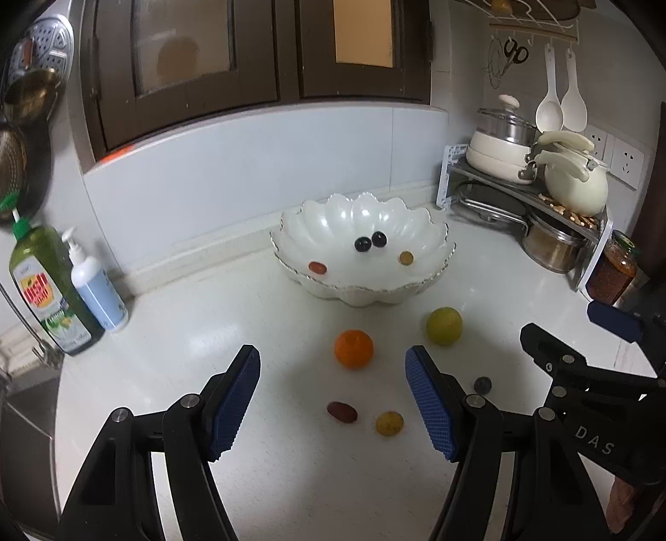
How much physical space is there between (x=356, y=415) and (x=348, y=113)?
485mm

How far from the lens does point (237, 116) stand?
1.202 ft

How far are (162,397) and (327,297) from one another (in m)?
0.259

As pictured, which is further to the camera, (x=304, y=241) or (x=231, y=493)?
(x=304, y=241)

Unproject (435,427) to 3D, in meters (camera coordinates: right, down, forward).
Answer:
(0.032, 0.049, 0.068)

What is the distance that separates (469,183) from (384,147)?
0.956 feet

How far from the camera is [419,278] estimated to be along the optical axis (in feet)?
1.274

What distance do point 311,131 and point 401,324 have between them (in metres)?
0.356

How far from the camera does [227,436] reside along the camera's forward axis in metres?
0.066

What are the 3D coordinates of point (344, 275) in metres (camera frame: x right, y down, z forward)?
(0.017, 0.008, 0.415)

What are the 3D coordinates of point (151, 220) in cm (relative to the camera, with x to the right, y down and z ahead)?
(-30.9, -8.8, 36.8)

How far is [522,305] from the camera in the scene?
35.3cm

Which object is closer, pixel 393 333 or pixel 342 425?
pixel 342 425

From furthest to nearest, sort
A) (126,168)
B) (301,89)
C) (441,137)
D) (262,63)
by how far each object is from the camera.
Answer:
(441,137) → (301,89) → (262,63) → (126,168)

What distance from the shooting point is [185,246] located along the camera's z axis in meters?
0.425

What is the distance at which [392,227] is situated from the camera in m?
0.490

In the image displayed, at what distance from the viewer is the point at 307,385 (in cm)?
27.6

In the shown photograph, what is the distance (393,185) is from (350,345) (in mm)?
433

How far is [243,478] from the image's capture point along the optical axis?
18.7cm

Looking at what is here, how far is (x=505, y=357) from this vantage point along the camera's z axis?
0.283 meters

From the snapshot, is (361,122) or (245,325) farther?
(361,122)

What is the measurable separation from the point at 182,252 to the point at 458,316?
1.501ft

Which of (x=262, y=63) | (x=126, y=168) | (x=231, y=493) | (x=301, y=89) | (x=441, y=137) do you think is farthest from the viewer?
(x=441, y=137)
